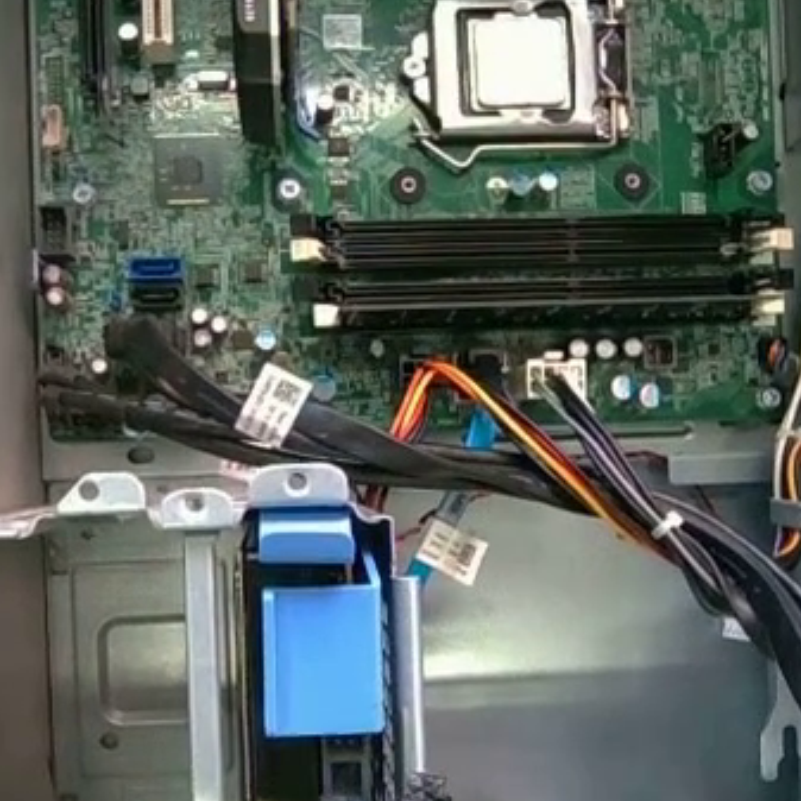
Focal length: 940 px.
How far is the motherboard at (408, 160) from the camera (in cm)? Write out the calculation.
Physical size ≈ 24.3 cm
Endpoints: (39, 160), (773, 160)
Size in the image = 773 - 39 = 734 px
Distance from the camera = focal length * physical size / size in the image = 940 * 24.3 / 734 = 31.1 cm
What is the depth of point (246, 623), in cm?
16.8
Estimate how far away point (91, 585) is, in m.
0.315
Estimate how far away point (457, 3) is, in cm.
30.5
